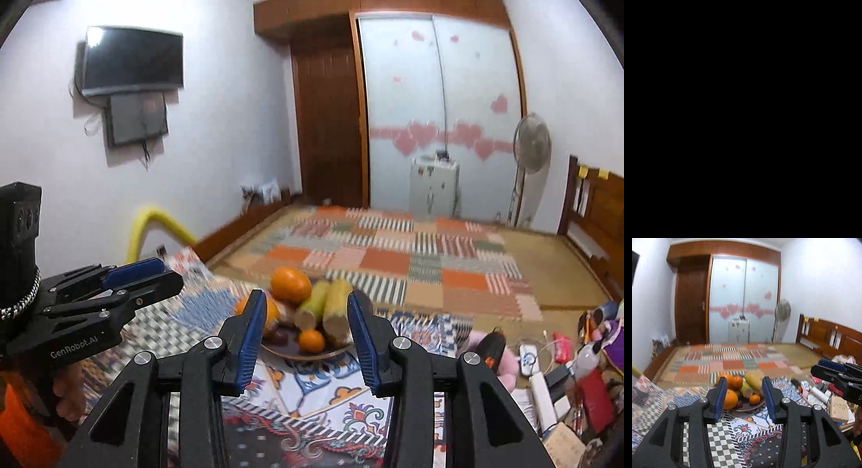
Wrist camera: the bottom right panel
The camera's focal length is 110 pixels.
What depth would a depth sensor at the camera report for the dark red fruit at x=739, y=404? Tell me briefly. Close to 0.305 metres.
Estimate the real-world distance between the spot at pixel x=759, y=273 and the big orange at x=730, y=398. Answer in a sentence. It comes to 2.442 metres.
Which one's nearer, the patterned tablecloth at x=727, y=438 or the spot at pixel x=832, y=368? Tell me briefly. Going with the spot at pixel x=832, y=368.
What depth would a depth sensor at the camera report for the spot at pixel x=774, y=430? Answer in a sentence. It's about 0.237 metres away.
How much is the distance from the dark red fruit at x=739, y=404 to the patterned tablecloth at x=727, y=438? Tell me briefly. Straight line: 0.116 metres.
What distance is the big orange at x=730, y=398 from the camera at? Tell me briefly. Looks like 0.272 metres.
